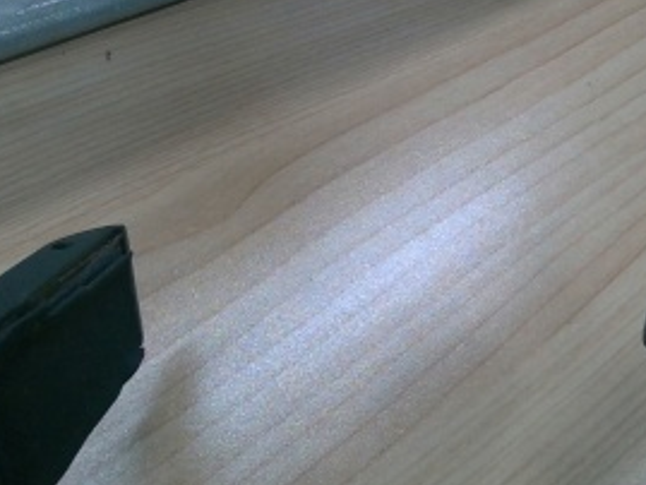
Seen from the camera, the surface at [87, 214] lies further off than the surface at [224, 464] by about 28 millimetres.
The estimated depth of the surface at [483, 349] from the camera is 118 millimetres.
From where the picture was taken, the surface at [303, 476] is about 105 millimetres away.
